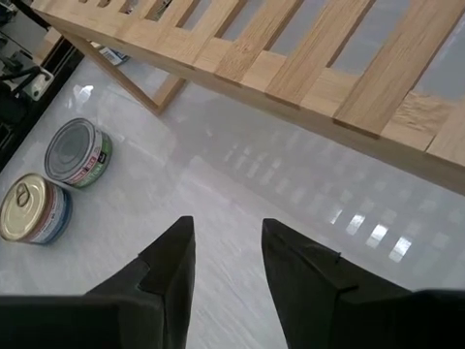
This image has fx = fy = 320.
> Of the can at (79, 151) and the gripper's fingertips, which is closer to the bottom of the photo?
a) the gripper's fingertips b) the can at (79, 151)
a)
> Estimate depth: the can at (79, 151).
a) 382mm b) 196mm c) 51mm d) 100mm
a)
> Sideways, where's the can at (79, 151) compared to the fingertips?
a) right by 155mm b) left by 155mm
b)
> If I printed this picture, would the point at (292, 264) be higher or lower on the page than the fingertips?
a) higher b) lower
b)
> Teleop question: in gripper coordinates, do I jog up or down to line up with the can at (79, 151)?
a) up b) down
b)
